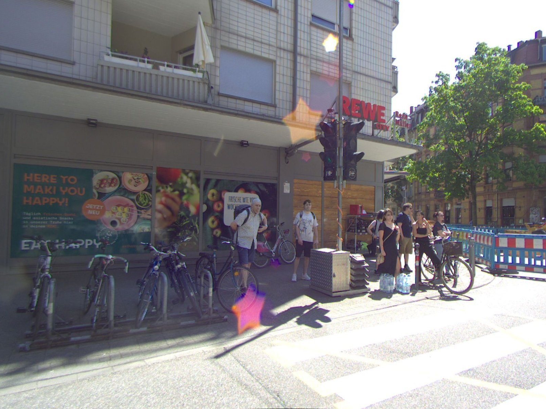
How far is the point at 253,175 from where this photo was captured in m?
10.1

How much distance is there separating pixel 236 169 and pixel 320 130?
2.63m

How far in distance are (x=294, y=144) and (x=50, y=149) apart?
20.1 ft

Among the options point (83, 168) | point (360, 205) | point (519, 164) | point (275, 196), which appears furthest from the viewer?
point (519, 164)

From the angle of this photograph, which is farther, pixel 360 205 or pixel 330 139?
pixel 360 205

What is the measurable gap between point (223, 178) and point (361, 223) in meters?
4.98

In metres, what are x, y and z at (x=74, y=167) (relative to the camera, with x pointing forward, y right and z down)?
(7.95, -4.53, -0.81)

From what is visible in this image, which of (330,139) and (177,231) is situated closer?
(330,139)

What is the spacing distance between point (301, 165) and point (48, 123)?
670 centimetres

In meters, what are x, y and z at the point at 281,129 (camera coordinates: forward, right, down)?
(8.99, 0.23, -1.92)

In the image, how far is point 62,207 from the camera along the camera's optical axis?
25.7ft

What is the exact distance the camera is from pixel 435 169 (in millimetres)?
33365

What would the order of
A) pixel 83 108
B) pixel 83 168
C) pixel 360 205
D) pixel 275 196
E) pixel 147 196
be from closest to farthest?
pixel 83 108, pixel 83 168, pixel 147 196, pixel 275 196, pixel 360 205

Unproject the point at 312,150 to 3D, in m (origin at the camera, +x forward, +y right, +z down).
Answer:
(11.09, 1.30, -1.71)

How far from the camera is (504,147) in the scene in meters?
33.7

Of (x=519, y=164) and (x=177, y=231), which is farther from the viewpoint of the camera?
(x=519, y=164)

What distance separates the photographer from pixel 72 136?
7925mm

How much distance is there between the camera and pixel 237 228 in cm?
641

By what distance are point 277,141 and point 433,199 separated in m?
43.6

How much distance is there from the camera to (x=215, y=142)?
953cm

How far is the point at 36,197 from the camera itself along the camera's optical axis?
765 cm

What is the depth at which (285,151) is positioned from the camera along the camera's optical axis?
10.5 metres

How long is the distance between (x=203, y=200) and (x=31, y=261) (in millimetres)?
3982
